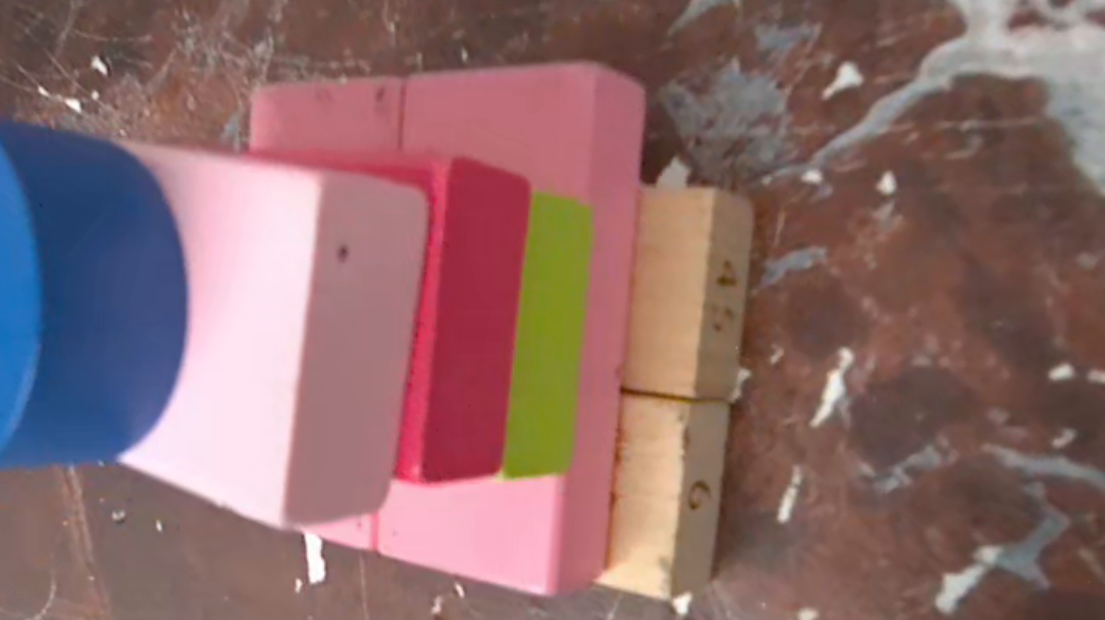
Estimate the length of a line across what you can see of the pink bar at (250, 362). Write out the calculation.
Actual size: about 2.9 cm
Opposite edges: (230, 508), (279, 162)
Size in the image = sqrt((279 - 230)^2 + (508 - 162)^2) = 349 px
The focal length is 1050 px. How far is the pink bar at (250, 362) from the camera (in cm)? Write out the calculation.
Depth = focal length * actual size / size in the image = 1050 * 2.9 / 349 = 8.7 cm
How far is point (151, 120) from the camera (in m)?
0.21
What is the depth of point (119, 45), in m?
0.22
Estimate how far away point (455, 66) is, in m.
0.17
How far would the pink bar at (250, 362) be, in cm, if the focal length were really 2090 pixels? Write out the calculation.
Depth = focal length * actual size / size in the image = 2090 * 2.9 / 349 = 17.4 cm
